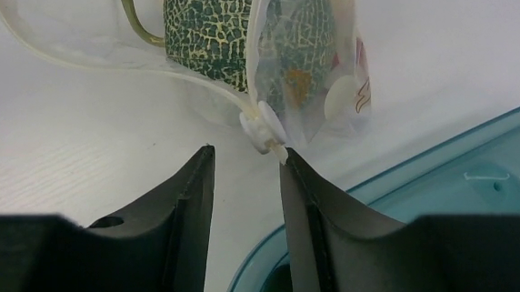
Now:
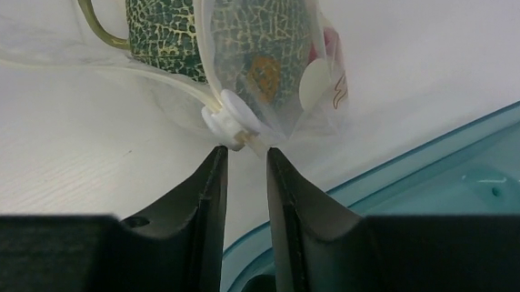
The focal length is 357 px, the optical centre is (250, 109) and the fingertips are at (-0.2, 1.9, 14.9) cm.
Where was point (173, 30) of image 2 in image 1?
[203, 35]
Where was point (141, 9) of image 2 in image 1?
[176, 14]
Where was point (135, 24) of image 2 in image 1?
[170, 27]
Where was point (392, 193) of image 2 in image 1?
[403, 190]
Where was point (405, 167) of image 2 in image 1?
[424, 167]
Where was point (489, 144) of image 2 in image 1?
[496, 143]
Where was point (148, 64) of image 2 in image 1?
[182, 65]
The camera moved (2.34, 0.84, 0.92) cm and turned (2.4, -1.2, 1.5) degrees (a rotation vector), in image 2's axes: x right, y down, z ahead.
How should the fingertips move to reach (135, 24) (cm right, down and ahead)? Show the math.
Same point in image 1: (170, 27)
Lens distortion: small
Corrected for the turn = (170, 27) rotated by (-2.4, 1.2, -1.5) degrees = (177, 45)
Shift in x = 177 - 135 = 42 px
Pixels from centre = 177 - 250 = -73 px
Depth = (focal length * move right - pixels from centre * move ahead) / shift = (357 * 2.34 - (-73) * 0.92) / 42 = (835.38 - (-67.16)) / 42 = 902.54 / 42 = 21.5 cm
Right of the camera = (x - centre x) * depth / focal length = (135 - 250) * 21.5 / 357 = -6.9 cm
Down from the camera = (y - centre y) * depth / focal length = (24 - 109) * 21.5 / 357 = -5.1 cm
Offset = (right, down, depth) - fingertips = (-6.9, -5.1, 21.5) - (-0.2, 1.9, 14.9) = (-6.7, -7.0, 6.6) cm
Would the fingertips close on that exact spot? no
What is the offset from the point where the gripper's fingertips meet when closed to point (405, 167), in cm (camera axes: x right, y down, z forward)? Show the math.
Same point in image 1: (424, 167)
Lens distortion: small
Corrected for the turn = (424, 167) rotated by (-2.4, 1.2, -1.5) degrees = (436, 178)
Shift in x = 436 - 405 = 31 px
Pixels from centre = 436 - 250 = 186 px
Depth = (focal length * move right - pixels from centre * move ahead) / shift = (357 * 2.34 - 186 * 0.92) / 31 = (835.38 - 171.12) / 31 = 664.26 / 31 = 21.4 cm
Right of the camera = (x - centre x) * depth / focal length = (405 - 250) * 21.4 / 357 = 9.3 cm
Down from the camera = (y - centre y) * depth / focal length = (167 - 109) * 21.4 / 357 = 3.5 cm
Offset = (right, down, depth) - fingertips = (9.3, 3.5, 21.4) - (-0.2, 1.9, 14.9) = (9.5, 1.6, 6.5) cm
Would the fingertips close on that exact spot? no
